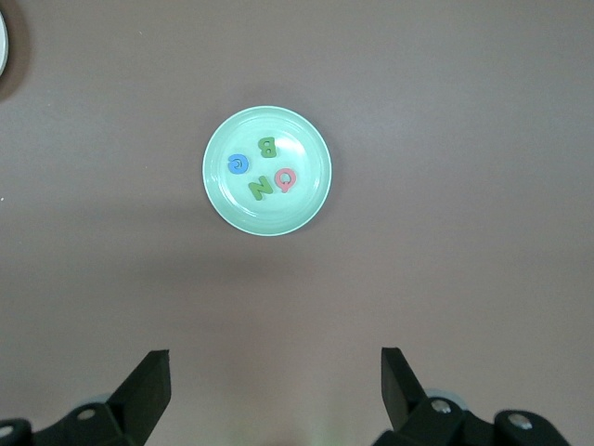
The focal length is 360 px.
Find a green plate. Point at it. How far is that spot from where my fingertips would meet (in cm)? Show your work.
Where the fingertips would meet: at (275, 355), depth ≈ 16.4 cm
Green plate: at (233, 209), depth ≈ 57.7 cm
Ahead = object depth - fingertip depth = 57.7 - 16.4 = 41.3 cm
Right of the fingertips ≈ -9.5 cm
Down from the fingertips ≈ -8.4 cm
Distance = √(ahead² + right² + down²) = √(41.3² + (-9.5)² + (-8.4)²) = 43.2 cm
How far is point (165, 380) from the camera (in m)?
0.15
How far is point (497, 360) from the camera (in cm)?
63.3
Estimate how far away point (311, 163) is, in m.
0.57
